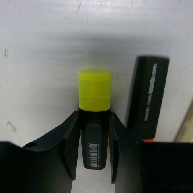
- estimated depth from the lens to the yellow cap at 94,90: 5 inches
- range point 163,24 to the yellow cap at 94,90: 3 inches
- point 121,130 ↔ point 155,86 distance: 2 inches
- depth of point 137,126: 5 inches
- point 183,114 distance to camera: 6 inches
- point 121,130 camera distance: 4 inches
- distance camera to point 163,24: 5 inches
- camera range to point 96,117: 5 inches
